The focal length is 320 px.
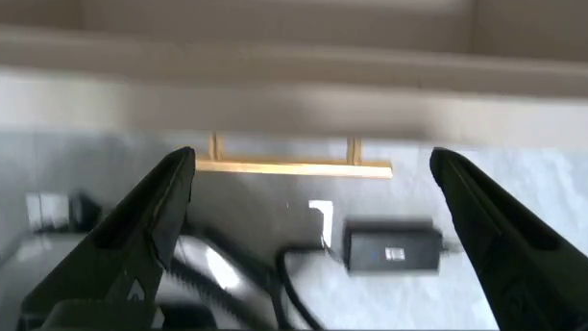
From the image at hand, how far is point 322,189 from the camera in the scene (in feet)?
2.184

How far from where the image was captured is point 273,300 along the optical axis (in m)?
0.465

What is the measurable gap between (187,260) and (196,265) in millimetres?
14

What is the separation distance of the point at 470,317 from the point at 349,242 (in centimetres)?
40.0

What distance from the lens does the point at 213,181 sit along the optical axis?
0.655m

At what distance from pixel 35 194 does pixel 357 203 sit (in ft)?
2.276

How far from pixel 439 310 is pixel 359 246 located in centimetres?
30.0

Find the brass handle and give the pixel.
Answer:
(293, 167)

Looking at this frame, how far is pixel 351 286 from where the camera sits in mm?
727

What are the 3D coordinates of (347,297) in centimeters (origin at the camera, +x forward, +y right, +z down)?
(73.5, 12.7, 31.3)

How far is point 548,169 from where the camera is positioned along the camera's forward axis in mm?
686

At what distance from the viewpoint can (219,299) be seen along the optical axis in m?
0.428

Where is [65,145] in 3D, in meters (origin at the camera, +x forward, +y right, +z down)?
(0.641, -0.478, -0.041)

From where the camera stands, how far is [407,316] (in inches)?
29.90

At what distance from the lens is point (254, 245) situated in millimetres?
691
